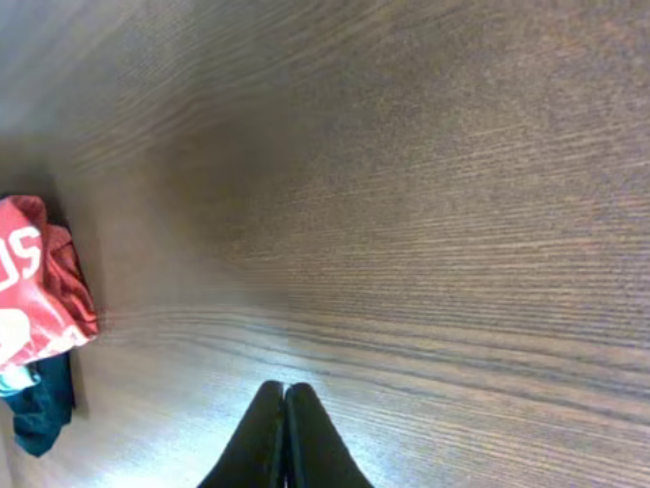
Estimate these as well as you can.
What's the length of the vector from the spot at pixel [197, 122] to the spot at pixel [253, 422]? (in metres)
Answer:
Roughly 0.266 m.
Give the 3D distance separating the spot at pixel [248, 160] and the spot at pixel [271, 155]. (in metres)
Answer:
Somewhere around 0.020 m.
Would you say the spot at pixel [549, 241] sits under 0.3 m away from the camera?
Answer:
Yes.
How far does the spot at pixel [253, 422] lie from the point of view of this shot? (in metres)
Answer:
The depth is 0.071 m.
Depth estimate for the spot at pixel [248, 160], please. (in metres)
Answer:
About 0.273 m from the camera.
